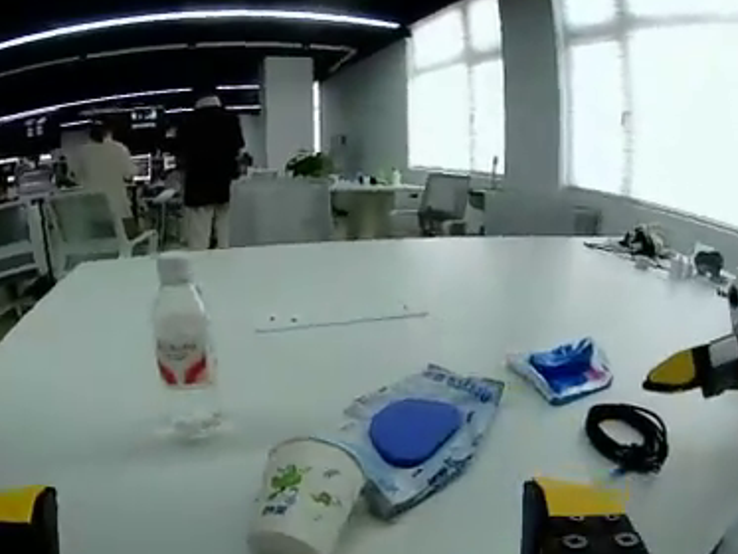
[request] does the point at column 574, row 283 sit closer to the lens than the point at column 448, row 250 does
(yes/no)
[reply] Yes
[request] Determine whether the point at column 262, row 0 is positioned farther from the camera than the point at column 82, row 222. (yes/no)
[reply] Yes
[request] Distance of the point at column 232, row 42 from the lens? I need it in cm. Roughly is fine. Say it as you would aloud.
[reply] Four hundred seventy-nine centimetres
[request] Next, the distance between the point at column 574, row 283 and the point at column 262, row 0. I need it in cm. Roughly is fine. Say it as you would aloud.
[reply] Four hundred twenty-nine centimetres
[request] what depth is the point at column 357, row 26 at
I need it in cm. Roughly is fine. Say it as you would aloud.
[reply] Four hundred eighty-two centimetres
[request] Looking at this photo, what's the depth of the point at column 105, row 549? I need it in cm. Roughly is fine. Say it as you would aloud.
[reply] Twenty-one centimetres
